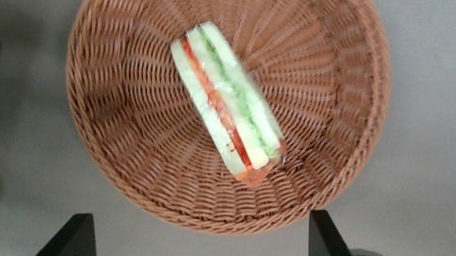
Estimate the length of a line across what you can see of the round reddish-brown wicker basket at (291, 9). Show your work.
Real size ≈ 28.8 cm
Edge pixels: (67, 74), (389, 74)
Size in the image = 389 - 67 = 322 px
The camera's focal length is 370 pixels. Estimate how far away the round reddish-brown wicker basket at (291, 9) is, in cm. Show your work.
Distance from the camera = focal length * real size / size in the image = 370 * 28.8 / 322 = 33.1 cm
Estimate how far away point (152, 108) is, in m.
0.381
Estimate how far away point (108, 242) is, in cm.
43.2
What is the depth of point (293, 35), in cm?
36.6
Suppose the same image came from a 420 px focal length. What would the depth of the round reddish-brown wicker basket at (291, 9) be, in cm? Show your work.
Distance from the camera = focal length * real size / size in the image = 420 * 28.8 / 322 = 37.6 cm
